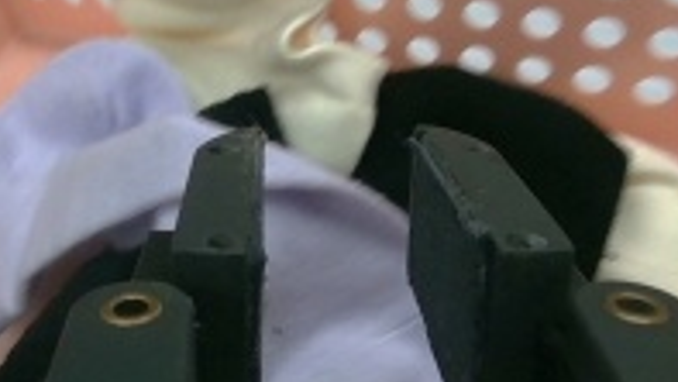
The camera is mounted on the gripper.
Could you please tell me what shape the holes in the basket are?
The holes are round.
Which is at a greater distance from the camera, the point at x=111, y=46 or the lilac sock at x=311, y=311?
The point at x=111, y=46, it's more distant.
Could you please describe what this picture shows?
A dark two-fingered gripper reaches towards lilac, black and cream fabric items, which look like socks, in a pinkish-orange basket with holes.
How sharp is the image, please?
Rather soft and slightly blurry.
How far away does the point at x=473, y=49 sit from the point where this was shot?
Depth: 201 millimeters.
